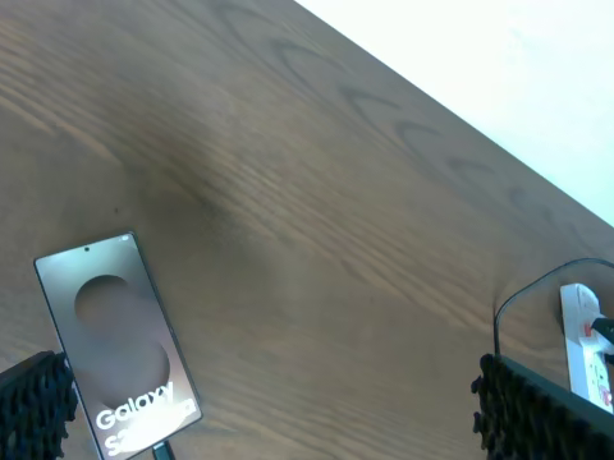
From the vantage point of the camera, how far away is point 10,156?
315 millimetres

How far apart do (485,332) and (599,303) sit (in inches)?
12.57

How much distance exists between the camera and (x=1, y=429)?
0.068m

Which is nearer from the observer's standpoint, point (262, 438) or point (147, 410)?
point (147, 410)

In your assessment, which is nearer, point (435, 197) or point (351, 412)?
point (351, 412)

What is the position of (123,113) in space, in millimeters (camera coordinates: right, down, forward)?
(-172, -109, 378)

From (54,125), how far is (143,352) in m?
0.206

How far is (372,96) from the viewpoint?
1.897ft

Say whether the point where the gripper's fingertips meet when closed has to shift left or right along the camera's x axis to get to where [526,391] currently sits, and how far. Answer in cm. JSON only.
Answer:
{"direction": "right", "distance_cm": 4.9}

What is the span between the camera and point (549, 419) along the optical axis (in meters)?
0.077

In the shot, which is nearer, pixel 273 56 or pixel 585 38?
pixel 273 56

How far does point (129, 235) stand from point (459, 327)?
1.310ft

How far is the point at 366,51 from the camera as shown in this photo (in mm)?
605

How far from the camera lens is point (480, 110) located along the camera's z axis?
663mm

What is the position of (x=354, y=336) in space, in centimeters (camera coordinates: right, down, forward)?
(4.9, 11.1, 43.4)

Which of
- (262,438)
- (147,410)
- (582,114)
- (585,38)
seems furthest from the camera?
(582,114)

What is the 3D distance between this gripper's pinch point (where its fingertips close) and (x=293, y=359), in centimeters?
30.7

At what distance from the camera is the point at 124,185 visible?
35.6 centimetres

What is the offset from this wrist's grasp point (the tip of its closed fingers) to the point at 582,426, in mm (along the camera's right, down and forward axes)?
(51, -2, -25)

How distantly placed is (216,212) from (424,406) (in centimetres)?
30.2

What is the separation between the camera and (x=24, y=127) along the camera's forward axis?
0.328m

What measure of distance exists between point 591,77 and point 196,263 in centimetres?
57.9

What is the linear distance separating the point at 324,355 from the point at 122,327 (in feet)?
0.628

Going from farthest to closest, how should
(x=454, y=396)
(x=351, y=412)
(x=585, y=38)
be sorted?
(x=585, y=38)
(x=454, y=396)
(x=351, y=412)

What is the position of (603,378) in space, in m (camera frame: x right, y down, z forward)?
(0.418, 0.211, 0.606)

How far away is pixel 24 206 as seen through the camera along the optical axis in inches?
12.16

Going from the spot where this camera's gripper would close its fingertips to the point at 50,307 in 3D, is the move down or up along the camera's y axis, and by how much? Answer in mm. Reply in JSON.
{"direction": "down", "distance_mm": 23}
